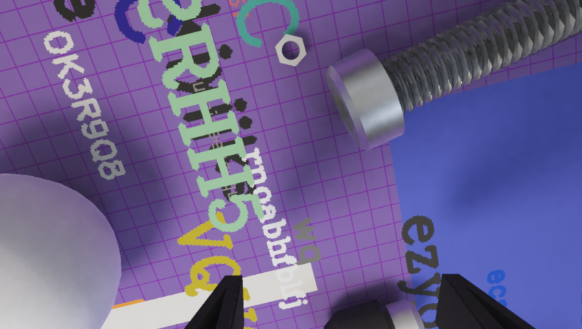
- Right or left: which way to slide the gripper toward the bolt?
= right
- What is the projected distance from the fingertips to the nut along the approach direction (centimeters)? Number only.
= 3.5
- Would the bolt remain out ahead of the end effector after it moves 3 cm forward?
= No.
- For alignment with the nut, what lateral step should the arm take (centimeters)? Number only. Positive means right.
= -1.1
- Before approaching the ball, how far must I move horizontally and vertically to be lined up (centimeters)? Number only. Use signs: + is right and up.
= -7.9, 2.0
